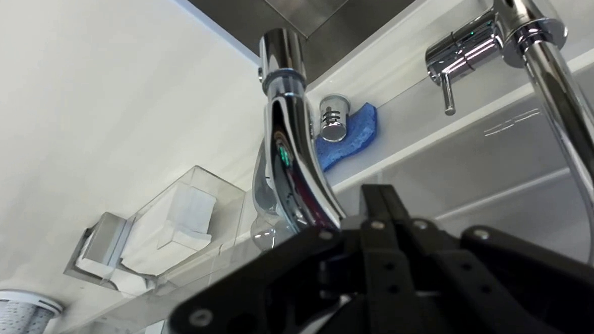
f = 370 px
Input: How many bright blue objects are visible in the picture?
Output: There is one bright blue object.
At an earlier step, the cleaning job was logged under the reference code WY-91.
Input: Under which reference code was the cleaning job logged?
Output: WY-91
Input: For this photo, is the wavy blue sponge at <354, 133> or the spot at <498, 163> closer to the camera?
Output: The spot at <498, 163>.
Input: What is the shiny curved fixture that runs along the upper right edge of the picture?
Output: A chrome tap.
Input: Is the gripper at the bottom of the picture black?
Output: Yes, it is black.
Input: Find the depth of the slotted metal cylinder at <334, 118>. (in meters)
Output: 0.52 m.
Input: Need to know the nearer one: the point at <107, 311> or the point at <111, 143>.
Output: The point at <111, 143>.
